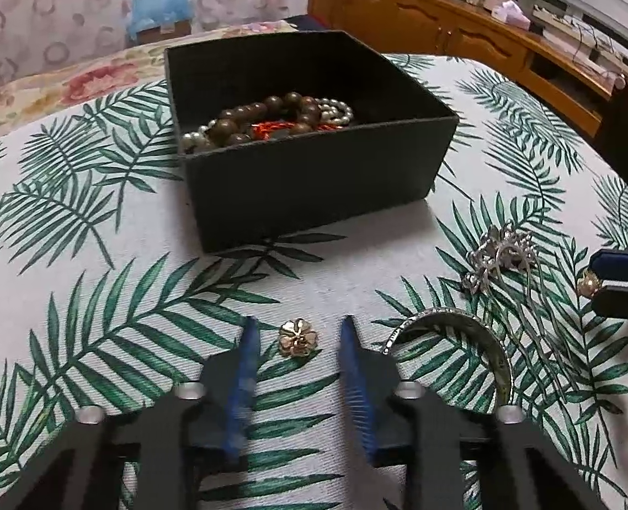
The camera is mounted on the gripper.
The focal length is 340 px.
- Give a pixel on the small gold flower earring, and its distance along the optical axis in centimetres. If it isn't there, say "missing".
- (297, 337), 13 centimetres
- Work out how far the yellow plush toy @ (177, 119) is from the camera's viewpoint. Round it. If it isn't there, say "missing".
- missing
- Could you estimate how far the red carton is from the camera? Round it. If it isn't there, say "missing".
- missing
